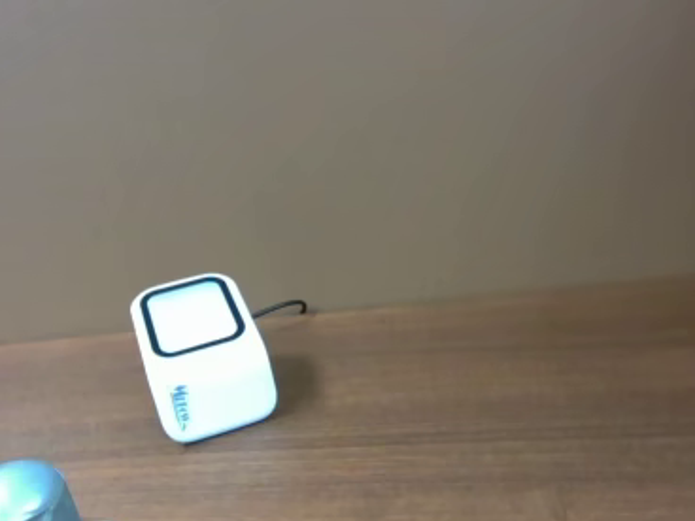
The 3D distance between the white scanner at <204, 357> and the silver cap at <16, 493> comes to 29.3 centimeters.
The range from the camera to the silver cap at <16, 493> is 16.0 centimeters.
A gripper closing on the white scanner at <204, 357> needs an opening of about 8.9 centimeters.
